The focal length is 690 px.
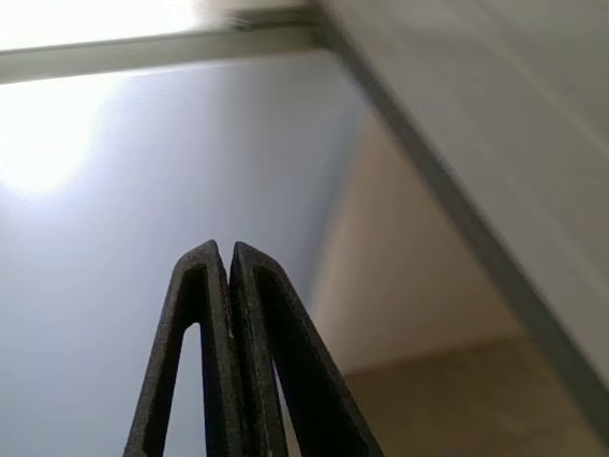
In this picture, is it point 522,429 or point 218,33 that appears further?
point 522,429

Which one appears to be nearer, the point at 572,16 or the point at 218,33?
the point at 572,16

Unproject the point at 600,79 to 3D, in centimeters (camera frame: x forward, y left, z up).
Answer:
(44.6, -16.5, 8.4)

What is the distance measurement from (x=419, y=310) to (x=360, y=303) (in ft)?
0.437

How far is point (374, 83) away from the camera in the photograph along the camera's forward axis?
653mm

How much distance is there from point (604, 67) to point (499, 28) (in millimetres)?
95

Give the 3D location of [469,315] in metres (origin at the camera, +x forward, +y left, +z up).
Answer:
(1.328, -0.288, -0.160)

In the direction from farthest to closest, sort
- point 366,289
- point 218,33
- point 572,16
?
point 366,289
point 218,33
point 572,16

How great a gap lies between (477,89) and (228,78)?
25.8 cm

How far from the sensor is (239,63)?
2.288 ft

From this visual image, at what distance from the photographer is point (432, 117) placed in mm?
584

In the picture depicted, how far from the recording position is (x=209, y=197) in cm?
78.3

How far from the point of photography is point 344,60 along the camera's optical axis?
0.698 metres

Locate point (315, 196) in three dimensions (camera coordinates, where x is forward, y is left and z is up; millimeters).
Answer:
(849, -8, 37)

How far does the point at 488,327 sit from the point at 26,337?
2.958 feet

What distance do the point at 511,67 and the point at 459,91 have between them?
0.058m

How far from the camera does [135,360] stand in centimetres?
88.7

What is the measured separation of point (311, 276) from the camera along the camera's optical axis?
0.936 meters

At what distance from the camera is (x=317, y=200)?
0.855m

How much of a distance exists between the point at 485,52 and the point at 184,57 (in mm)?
285

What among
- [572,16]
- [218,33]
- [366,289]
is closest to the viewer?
[572,16]

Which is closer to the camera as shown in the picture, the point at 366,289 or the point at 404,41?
the point at 404,41

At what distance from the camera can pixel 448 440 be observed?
1.377 m
